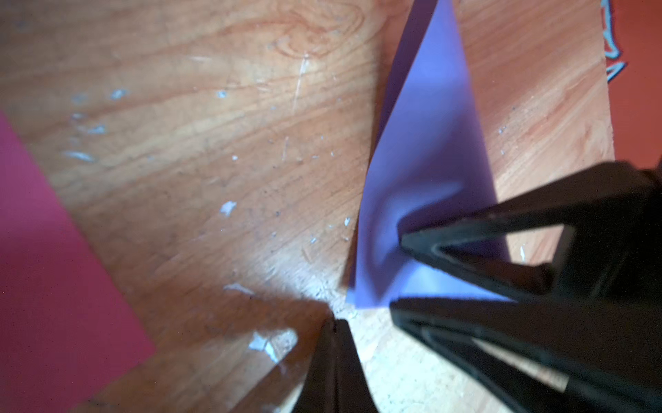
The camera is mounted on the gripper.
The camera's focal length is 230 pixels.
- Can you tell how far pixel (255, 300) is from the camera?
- Roughly 8.0 cm
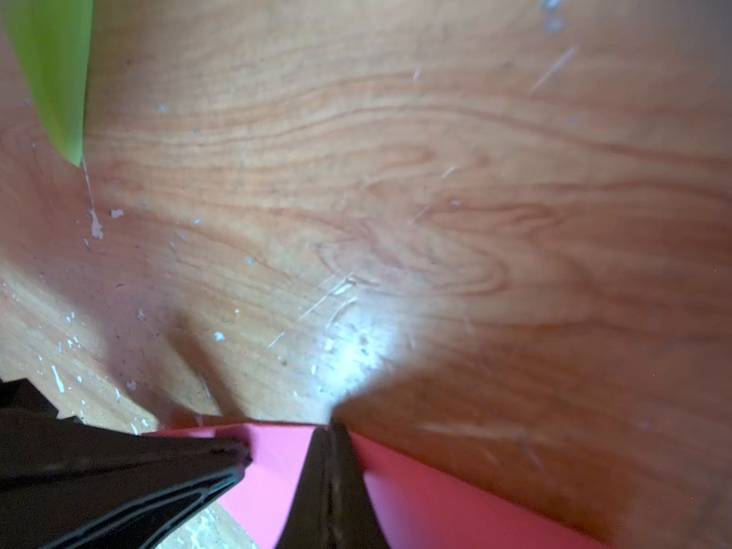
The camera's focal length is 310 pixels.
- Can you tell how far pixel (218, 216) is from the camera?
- Roughly 9.8 cm
